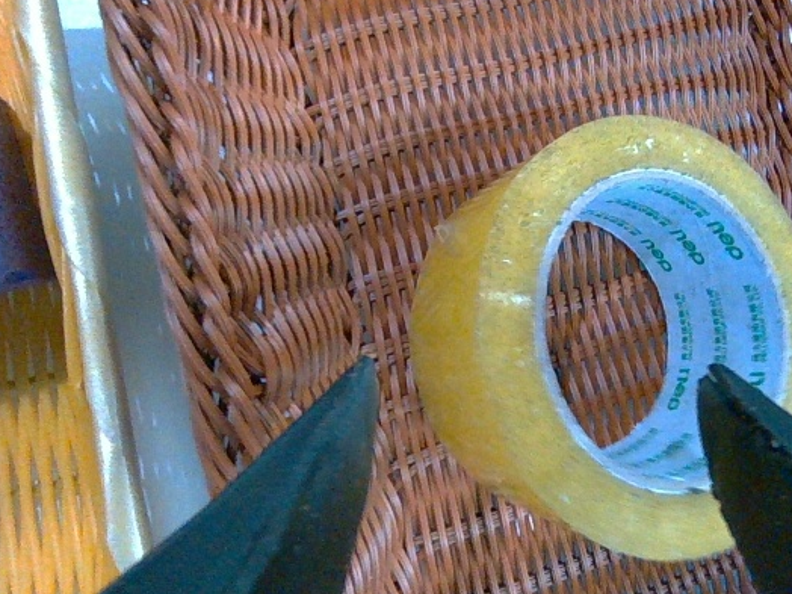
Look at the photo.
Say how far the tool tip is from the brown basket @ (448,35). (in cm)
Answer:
15.0
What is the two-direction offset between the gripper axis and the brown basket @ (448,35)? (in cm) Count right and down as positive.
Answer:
-1.9, -3.0
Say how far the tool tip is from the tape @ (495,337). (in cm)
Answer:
3.9
